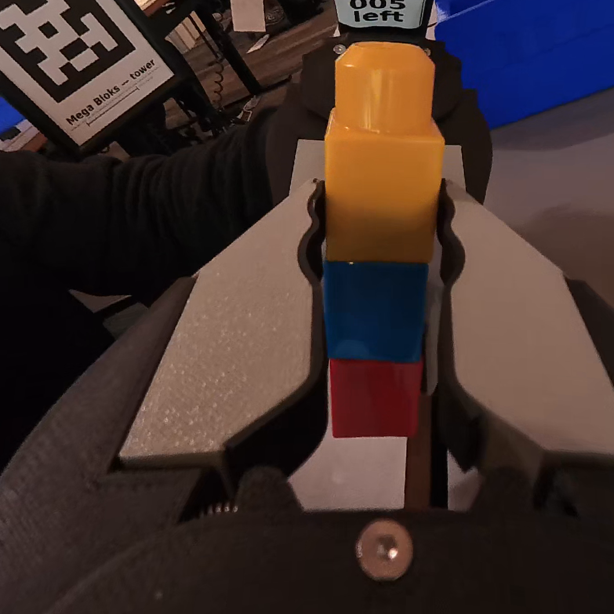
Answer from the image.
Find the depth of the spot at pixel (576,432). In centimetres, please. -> 6 centimeters
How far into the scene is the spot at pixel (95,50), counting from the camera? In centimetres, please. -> 75 centimeters
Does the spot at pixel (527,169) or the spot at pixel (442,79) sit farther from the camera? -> the spot at pixel (527,169)
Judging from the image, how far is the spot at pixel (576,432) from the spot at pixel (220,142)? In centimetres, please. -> 37 centimeters
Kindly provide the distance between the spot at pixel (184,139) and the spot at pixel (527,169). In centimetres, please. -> 264 centimeters
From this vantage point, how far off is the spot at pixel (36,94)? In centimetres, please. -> 75 centimeters
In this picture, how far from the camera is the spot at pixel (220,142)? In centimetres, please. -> 39 centimeters
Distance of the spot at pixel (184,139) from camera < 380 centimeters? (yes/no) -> yes
